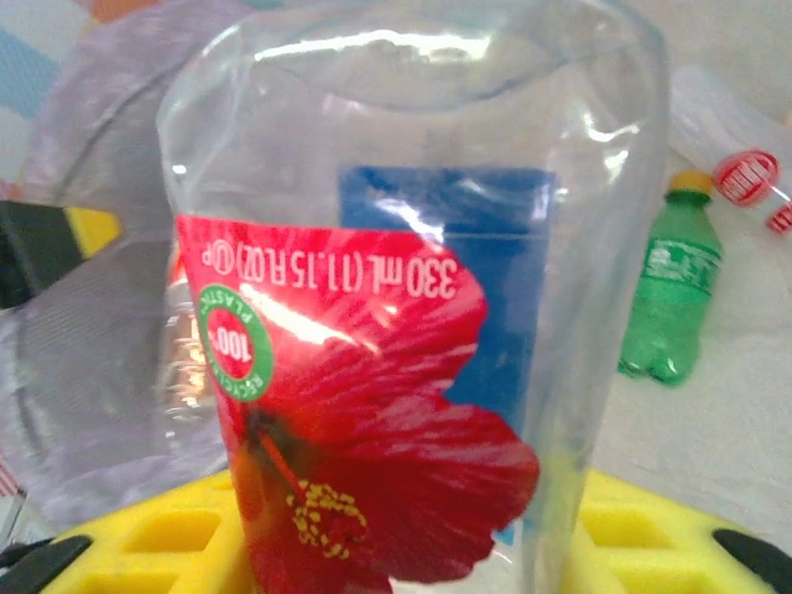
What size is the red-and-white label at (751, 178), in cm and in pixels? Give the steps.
True span ≈ 3.5 cm
Edge pixels: (730, 157), (766, 193)
Span in the image = √((766 - 730)² + (193 - 157)²) = 51 px
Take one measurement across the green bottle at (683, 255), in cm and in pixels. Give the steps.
True span ≈ 15.9 cm
Edge pixels: (653, 376), (704, 173)
Span in the image = √((704 - 653)² + (376 - 173)²) = 209 px
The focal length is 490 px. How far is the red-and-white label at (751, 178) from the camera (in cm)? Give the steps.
Depth = focal length × true span / span in the image = 490 × 3.5 / 51 = 33.6 cm
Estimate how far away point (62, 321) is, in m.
0.327
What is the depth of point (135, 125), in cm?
31.8
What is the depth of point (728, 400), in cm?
35.1
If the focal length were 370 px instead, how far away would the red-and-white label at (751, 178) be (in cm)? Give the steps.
Depth = focal length × true span / span in the image = 370 × 3.5 / 51 = 25.4 cm
